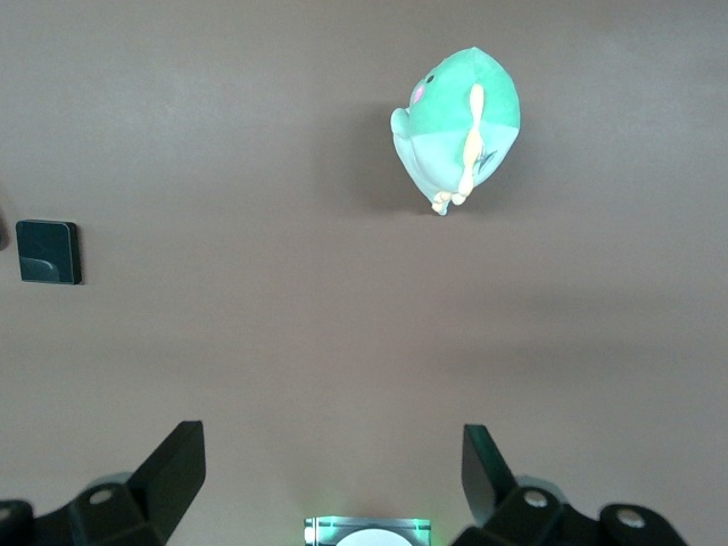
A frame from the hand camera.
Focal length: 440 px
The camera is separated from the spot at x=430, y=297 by 60.2 centimeters.
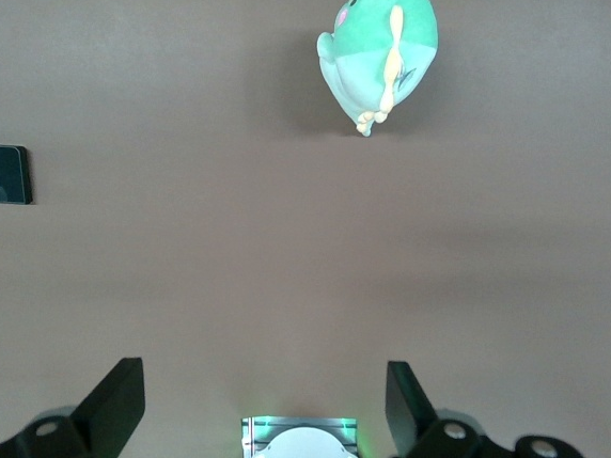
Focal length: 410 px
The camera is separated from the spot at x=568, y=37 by 54.6 centimeters.
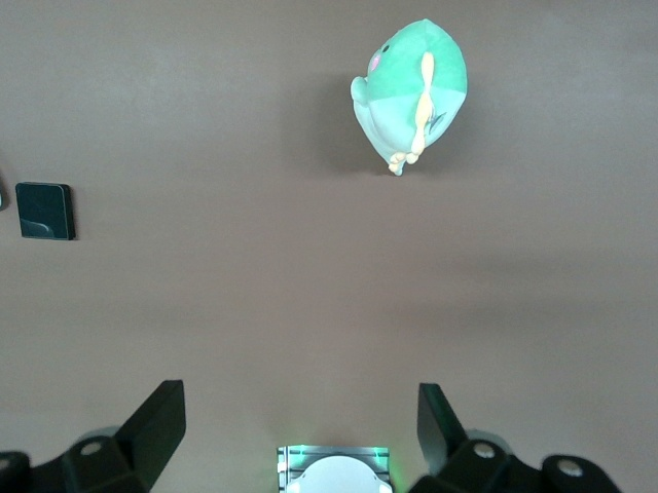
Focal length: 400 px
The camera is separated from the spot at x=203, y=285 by 62.6 centimeters.
